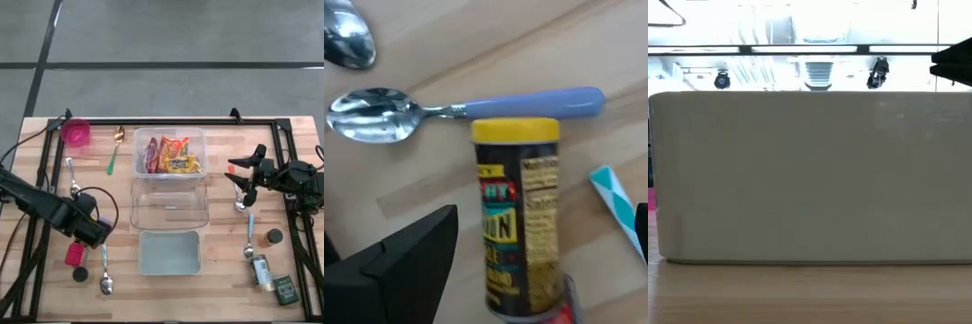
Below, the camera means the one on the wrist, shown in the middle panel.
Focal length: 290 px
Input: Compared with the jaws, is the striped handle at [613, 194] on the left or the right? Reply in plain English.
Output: For the striped handle at [613, 194], it's right.
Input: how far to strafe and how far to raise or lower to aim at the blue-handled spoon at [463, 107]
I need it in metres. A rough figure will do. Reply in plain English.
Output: 0.05 meters to the left and 0.03 meters up.
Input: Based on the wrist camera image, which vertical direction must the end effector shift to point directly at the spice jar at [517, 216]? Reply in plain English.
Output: Go down.
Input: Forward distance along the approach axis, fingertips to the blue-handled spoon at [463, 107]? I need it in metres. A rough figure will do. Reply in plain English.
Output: Roughly 0.09 meters.
